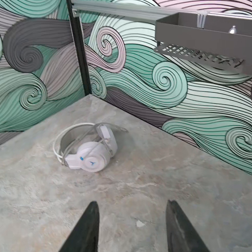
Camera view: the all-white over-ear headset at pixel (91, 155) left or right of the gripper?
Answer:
left
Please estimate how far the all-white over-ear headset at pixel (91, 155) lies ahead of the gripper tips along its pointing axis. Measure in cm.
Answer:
33.5 cm
